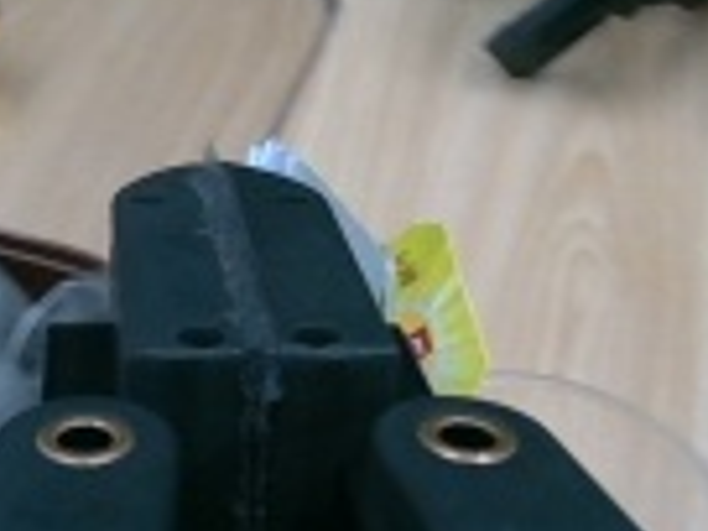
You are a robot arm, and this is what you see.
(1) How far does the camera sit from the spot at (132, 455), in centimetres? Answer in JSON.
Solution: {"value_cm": 7.5}
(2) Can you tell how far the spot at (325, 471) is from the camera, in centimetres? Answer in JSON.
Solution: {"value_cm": 9.1}
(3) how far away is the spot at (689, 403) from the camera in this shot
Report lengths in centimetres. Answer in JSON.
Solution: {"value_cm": 34.7}
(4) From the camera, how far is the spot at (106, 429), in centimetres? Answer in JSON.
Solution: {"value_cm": 7.8}
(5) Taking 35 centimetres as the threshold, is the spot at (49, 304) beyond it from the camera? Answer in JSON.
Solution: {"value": false}
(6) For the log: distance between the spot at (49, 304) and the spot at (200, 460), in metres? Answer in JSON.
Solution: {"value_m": 0.183}
